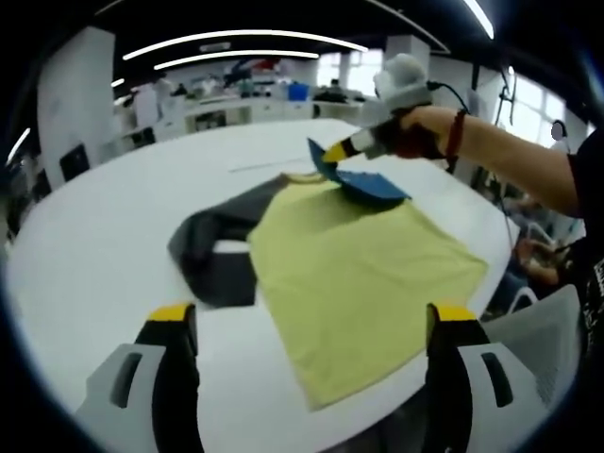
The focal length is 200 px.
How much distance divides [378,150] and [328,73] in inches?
252.57

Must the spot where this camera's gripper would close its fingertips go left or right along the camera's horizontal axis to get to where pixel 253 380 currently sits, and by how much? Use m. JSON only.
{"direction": "left", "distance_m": 0.053}

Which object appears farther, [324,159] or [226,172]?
[226,172]

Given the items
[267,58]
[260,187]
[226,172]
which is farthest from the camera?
[267,58]

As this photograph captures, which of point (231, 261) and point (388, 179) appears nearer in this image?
point (231, 261)

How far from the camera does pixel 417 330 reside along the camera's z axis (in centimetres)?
19.3

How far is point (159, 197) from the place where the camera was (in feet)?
1.26

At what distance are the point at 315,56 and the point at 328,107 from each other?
375.4 centimetres

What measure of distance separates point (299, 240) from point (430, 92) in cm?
27.9

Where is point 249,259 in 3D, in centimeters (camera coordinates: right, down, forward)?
(-8.4, 5.3, 27.3)

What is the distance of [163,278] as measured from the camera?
0.736 ft

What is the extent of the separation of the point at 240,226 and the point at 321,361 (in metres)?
0.24

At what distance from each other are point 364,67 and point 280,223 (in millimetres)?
5818

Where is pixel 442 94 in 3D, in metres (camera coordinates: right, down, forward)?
(3.023, -2.879, 3.120)

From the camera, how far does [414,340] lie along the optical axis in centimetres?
18.3

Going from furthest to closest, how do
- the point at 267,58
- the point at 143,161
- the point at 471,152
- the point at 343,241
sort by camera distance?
1. the point at 267,58
2. the point at 143,161
3. the point at 343,241
4. the point at 471,152

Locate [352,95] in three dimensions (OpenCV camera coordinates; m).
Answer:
(0.951, -2.758, 3.712)

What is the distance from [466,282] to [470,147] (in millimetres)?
216

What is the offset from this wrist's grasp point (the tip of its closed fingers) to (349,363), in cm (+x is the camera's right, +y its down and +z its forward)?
(4.5, 9.7, 4.3)

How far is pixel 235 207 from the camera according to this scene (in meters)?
0.36

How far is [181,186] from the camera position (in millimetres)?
426

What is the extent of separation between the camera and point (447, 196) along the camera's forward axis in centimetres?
47.5

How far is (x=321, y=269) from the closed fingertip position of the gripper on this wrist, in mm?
144

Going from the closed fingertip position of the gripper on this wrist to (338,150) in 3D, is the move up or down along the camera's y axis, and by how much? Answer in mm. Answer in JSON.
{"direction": "up", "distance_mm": 149}

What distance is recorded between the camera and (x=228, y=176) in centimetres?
47.1

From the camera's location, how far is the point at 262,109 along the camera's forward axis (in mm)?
2044

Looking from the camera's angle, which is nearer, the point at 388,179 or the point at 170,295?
the point at 170,295
